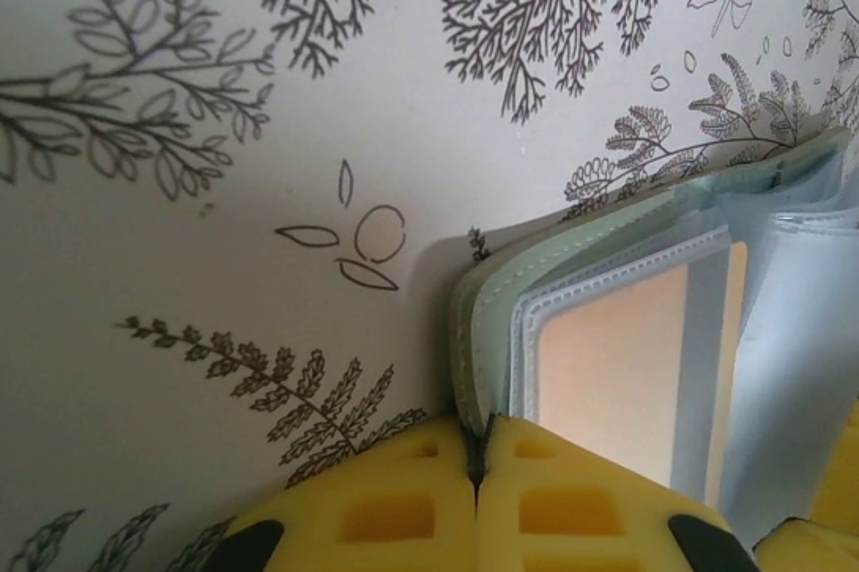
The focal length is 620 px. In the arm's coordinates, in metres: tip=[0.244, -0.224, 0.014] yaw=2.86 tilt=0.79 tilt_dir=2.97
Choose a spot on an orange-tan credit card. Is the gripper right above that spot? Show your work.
Orange-tan credit card: pixel (615, 367)
Spot straight below the gripper: (460, 439)
Gap right in the picture ≈ 0.029 m
Gap up in the picture ≈ 0.003 m
Picture right, in the arm's axes = (cos(yaw), sin(yaw)) = (cos(2.86), sin(2.86)) = (-0.961, 0.278)
Picture up, in the arm's axes = (-sin(yaw), cos(yaw)) = (-0.278, -0.961)
Move = gap right × picture right + gap up × picture up = 0.029 × (-0.961, 0.278) + 0.003 × (-0.278, -0.961) = (-0.029, 0.005) m
Target = tip + move = (0.244, -0.224) + (-0.029, 0.005) = (0.215, -0.219) m
Distance to move = √((-0.029)² + 0.005²) = 0.029 m
Lined up (within 0.02 m)? 0.029 ≥ 0.02, so no
